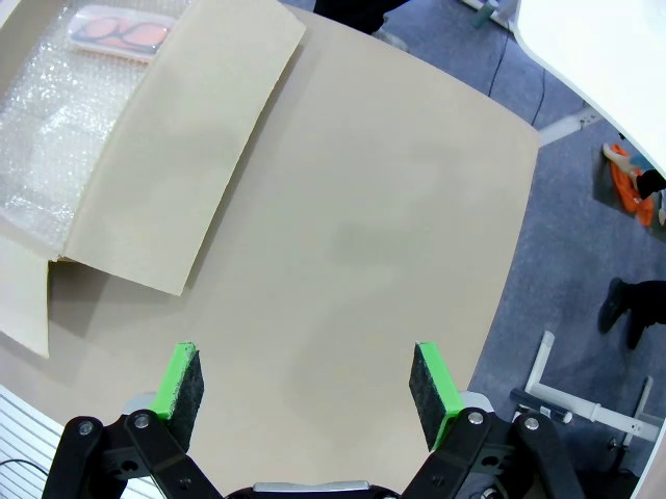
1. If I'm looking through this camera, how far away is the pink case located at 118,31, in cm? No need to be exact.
About 34cm from the camera.
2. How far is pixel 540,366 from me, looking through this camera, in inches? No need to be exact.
Somewhere near 55in.
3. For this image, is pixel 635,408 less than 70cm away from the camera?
No.
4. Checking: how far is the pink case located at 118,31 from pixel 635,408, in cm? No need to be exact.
Around 263cm.
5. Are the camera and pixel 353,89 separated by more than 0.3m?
Yes.
